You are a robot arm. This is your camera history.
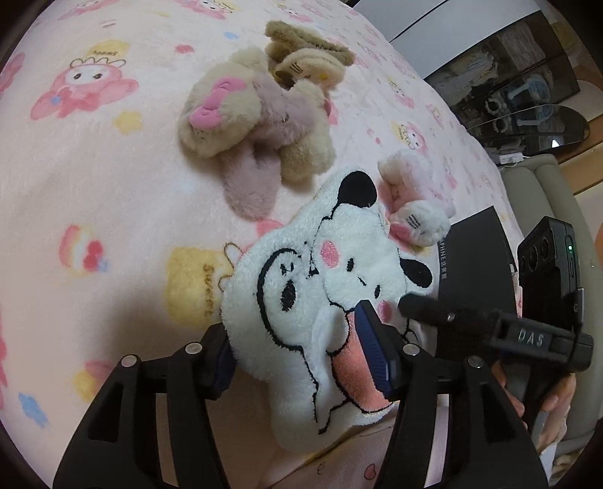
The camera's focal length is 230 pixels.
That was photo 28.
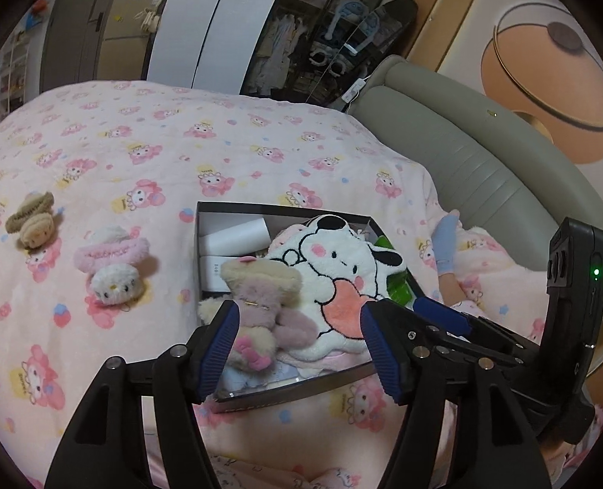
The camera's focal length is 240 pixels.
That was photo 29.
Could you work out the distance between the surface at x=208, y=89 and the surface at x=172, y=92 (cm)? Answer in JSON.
{"estimate_cm": 90.4}
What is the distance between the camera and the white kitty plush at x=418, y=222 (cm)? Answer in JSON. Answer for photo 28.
{"estimate_cm": 19.9}
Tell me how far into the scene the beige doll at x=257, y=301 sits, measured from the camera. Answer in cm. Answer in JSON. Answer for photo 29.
{"estimate_cm": 19.4}
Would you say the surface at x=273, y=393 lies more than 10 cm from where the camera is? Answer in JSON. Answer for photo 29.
{"estimate": true}
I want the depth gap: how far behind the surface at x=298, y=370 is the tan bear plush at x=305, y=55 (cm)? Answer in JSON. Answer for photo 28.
{"estimate_cm": 7.0}
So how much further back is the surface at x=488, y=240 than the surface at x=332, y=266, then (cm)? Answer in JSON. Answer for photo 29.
{"estimate_cm": 17.6}
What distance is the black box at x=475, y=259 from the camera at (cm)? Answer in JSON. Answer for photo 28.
{"estimate_cm": 24.1}
